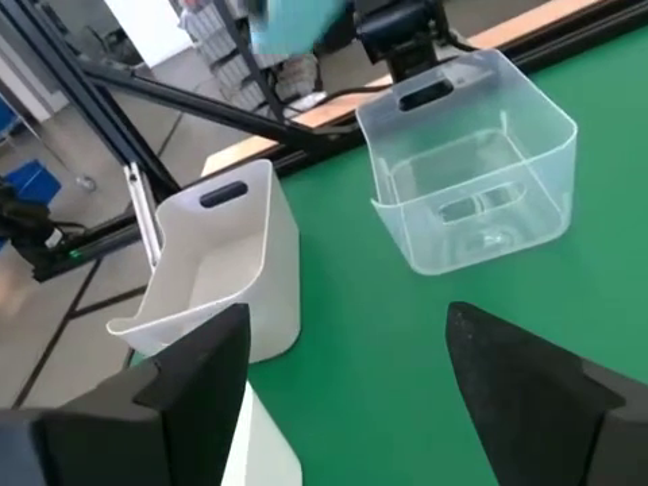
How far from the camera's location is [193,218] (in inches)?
18.46

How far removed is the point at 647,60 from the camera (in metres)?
0.421

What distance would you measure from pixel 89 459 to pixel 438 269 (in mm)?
321

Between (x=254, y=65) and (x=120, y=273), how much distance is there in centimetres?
133.9

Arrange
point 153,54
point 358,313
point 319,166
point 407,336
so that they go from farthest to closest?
point 153,54
point 319,166
point 358,313
point 407,336

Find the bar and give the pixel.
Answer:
[296,20]

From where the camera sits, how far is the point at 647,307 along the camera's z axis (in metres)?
0.258

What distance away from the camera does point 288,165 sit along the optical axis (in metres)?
0.557

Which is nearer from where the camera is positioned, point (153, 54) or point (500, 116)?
point (500, 116)

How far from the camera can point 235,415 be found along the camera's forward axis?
0.295 feet

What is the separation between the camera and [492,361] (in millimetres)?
84

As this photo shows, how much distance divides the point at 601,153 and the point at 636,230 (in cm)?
9.3

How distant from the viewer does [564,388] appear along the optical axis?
0.213 ft

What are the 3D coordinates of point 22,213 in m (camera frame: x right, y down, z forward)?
(-0.427, -0.041, 0.591)

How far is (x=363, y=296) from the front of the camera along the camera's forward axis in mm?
360

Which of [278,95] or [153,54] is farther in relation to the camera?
[153,54]

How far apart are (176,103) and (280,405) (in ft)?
1.174

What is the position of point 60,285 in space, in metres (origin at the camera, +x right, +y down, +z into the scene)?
(-1.449, 0.233, 2.303)
